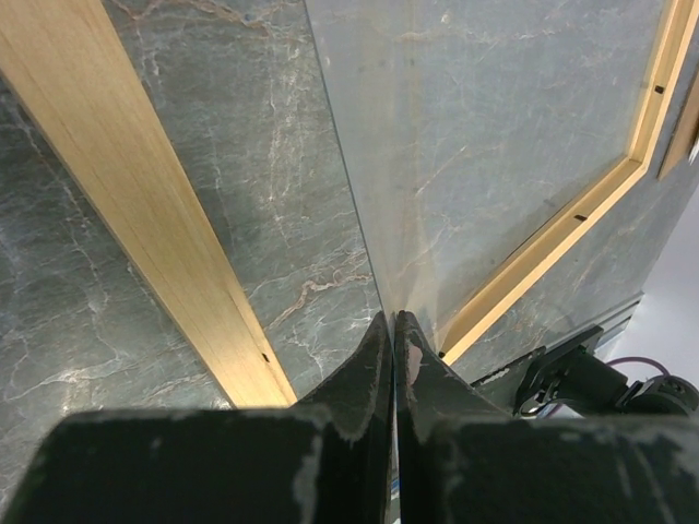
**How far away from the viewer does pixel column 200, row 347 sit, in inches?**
~5.8 inches

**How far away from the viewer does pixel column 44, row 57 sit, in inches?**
~3.6 inches

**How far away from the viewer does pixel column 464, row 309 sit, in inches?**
~10.6 inches

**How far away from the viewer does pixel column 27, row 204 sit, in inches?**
~4.2 inches

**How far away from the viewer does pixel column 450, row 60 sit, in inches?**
~6.6 inches

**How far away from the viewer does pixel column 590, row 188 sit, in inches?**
~12.4 inches

